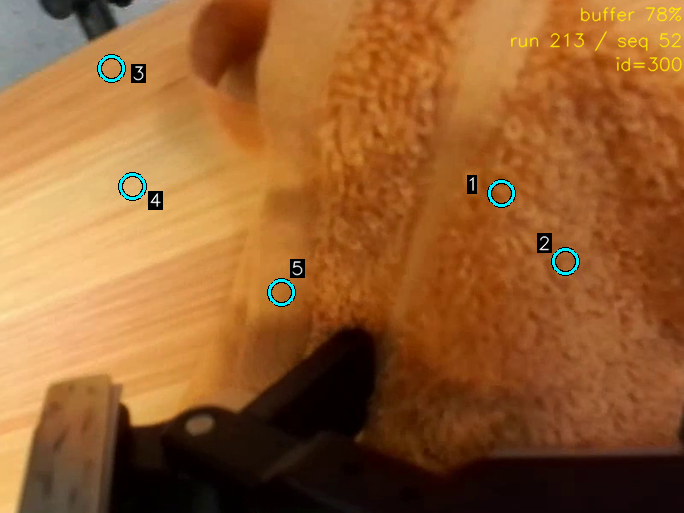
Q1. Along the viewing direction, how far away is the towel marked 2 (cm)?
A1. 11.0

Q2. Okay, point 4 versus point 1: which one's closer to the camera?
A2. point 1

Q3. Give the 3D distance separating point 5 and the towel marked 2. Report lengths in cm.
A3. 5.6

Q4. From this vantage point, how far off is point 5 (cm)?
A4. 12.9

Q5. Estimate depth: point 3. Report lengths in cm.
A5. 12.6

